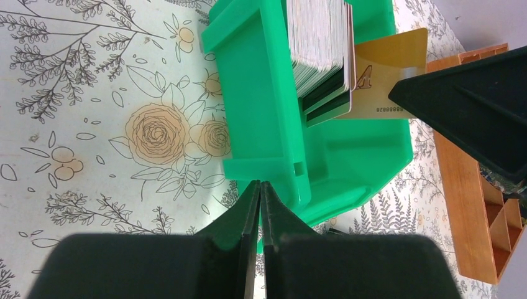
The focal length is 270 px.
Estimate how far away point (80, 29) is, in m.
0.148
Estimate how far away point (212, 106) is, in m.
0.193
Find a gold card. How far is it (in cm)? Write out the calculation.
Location: (390, 57)
Endpoints: (375, 118), (396, 34)
Size in pixels = sqrt((396 - 375)^2 + (118 - 34)^2) = 87 px
Physical size: about 5.3 cm
Depth = focal length * physical size / size in pixels = 270 * 5.3 / 87 = 16.4 cm
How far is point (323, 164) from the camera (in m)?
0.256
